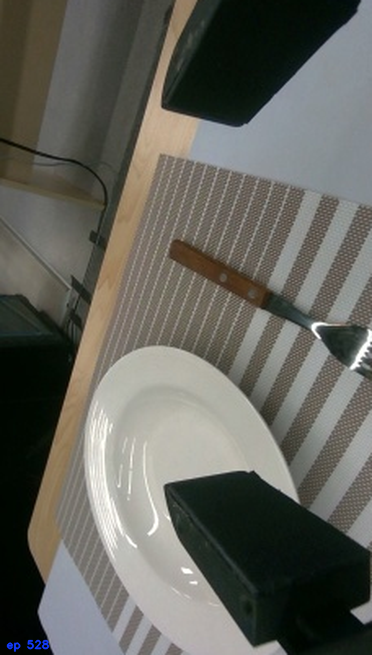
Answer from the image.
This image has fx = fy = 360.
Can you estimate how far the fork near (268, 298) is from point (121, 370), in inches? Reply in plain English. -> Around 5.2 in.
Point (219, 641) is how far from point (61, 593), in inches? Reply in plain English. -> approx 12.0 in
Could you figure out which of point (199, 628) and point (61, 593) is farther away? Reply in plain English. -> Point (61, 593), by depth.
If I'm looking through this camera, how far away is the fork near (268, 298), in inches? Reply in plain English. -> That's 9.1 in.
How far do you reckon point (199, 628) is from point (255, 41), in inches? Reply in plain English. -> The distance is about 12.4 in.
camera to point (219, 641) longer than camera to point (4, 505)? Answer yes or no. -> No
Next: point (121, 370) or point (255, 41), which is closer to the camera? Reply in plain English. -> Point (255, 41) sits closer.
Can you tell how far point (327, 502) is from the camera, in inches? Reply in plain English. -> It's roughly 8.4 in from the lens.
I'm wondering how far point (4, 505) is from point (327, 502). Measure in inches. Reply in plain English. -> Best guess: 40.7 in.
